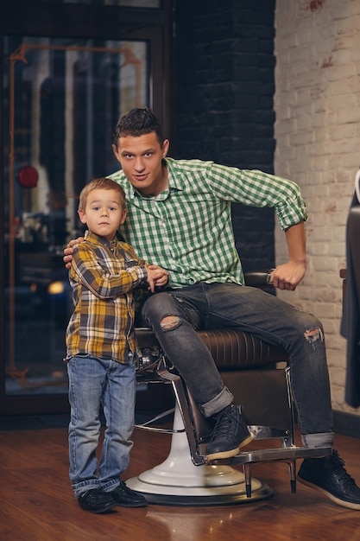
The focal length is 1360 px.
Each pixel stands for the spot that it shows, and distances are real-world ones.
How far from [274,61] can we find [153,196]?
2.38 metres

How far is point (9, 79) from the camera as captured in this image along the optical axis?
6971 millimetres

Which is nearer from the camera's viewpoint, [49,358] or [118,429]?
[118,429]

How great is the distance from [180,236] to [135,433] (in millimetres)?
1907

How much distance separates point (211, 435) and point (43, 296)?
3011 mm

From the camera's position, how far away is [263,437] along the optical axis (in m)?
4.65

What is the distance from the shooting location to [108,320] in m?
4.52

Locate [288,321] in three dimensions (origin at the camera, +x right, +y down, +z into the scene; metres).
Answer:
(0.37, 0.18, 4.65)

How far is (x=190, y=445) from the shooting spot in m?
4.46

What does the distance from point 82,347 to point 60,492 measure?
2.33 ft

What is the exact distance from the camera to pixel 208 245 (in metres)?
4.96

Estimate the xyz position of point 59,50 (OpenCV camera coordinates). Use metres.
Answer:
(-0.62, -1.14, 7.05)

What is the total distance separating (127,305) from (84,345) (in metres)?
0.21

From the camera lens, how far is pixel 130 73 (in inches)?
285

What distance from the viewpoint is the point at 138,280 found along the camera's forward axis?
4.54m

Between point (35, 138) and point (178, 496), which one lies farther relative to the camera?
point (35, 138)

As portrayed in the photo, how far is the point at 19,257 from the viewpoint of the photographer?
23.3ft

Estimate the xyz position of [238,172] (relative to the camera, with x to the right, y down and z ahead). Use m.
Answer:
(0.21, -0.35, 4.91)

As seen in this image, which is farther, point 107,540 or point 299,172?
point 299,172

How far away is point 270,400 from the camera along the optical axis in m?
4.68

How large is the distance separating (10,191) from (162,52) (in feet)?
3.57
